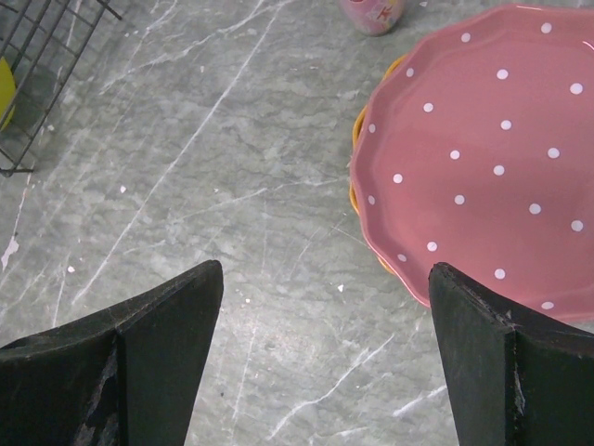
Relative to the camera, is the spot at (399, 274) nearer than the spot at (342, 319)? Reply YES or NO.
YES
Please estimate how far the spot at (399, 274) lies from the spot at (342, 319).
7.4 cm
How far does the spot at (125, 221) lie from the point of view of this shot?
38.5 cm
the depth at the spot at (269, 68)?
33.6 cm
